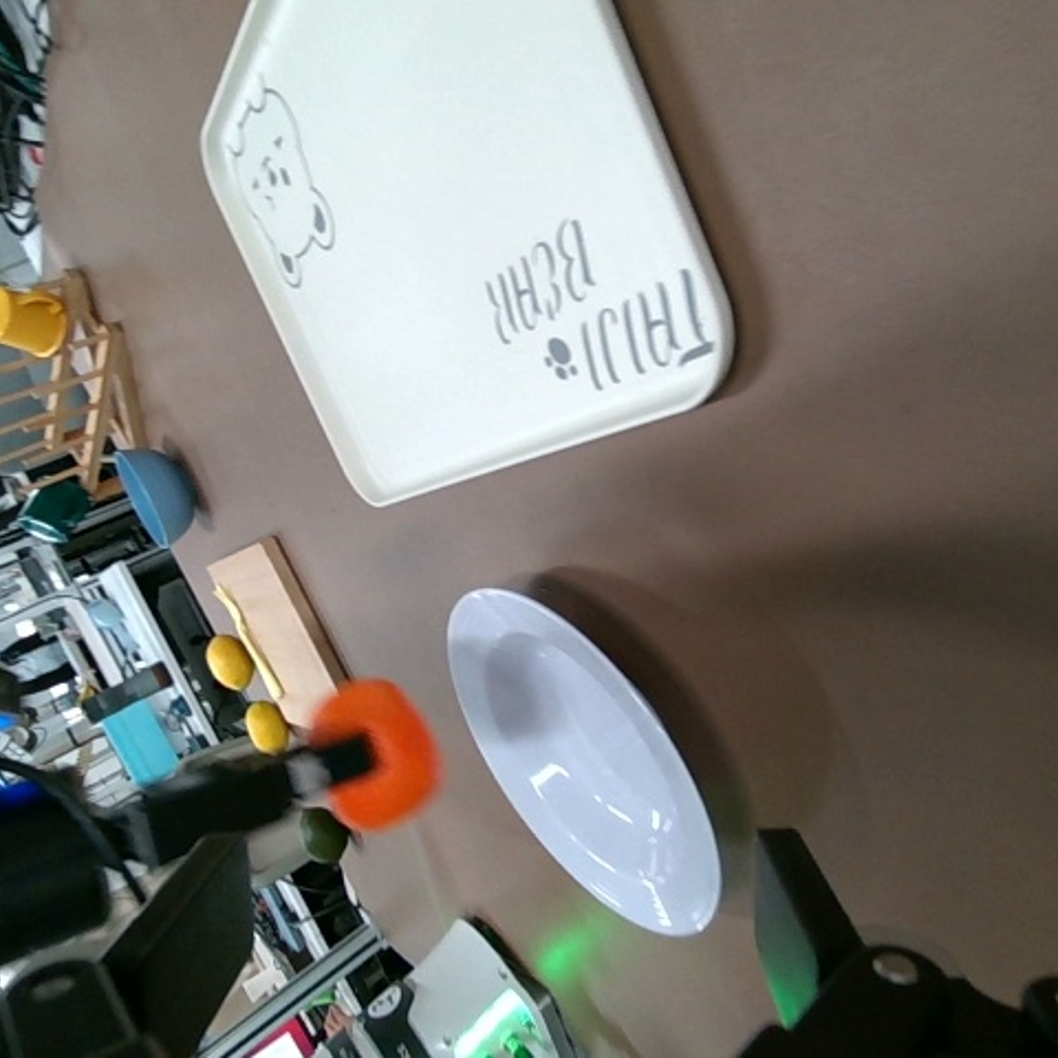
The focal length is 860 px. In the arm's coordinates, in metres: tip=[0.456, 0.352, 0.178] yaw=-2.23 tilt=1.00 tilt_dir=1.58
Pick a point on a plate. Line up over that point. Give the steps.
Plate: at (583, 759)
Where the gripper would land: (980, 492)
Offset right in the image ≈ -0.163 m
Offset up in the image ≈ -0.283 m
Image right, in the arm's axes = (cos(yaw), sin(yaw)) = (cos(-2.23), sin(-2.23)) = (-0.612, -0.790)
Image up, in the arm's axes = (-sin(yaw), cos(yaw)) = (0.790, -0.612)
Move = offset right · image right + offset up · image up = -0.163 · (-0.612, -0.790) + (-0.283) · (0.790, -0.612) = (-0.124, 0.302) m
Target = tip + move = (0.456, 0.352) + (-0.124, 0.302) = (0.332, 0.654) m
Length of the move = √((-0.124)² + 0.302²) = 0.326 m
Lined up to begin with (within 0.02 m)? 0.326 ≥ 0.02, so no
